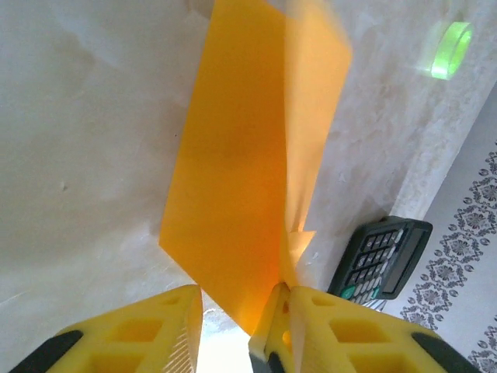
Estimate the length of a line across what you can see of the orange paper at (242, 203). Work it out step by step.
Physical size: about 14.6 cm
Edge pixels: (221, 306), (283, 15)
Size in the image = sqrt((283 - 221)^2 + (306 - 15)^2) = 298 px
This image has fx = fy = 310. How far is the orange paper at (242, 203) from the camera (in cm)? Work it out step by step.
Depth = focal length * physical size / size in the image = 310 * 14.6 / 298 = 15.2 cm
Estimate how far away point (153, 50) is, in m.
0.092
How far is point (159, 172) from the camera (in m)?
0.112
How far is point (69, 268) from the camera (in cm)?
10.3
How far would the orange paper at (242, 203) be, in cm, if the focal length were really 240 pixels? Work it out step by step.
Depth = focal length * physical size / size in the image = 240 * 14.6 / 298 = 11.8 cm
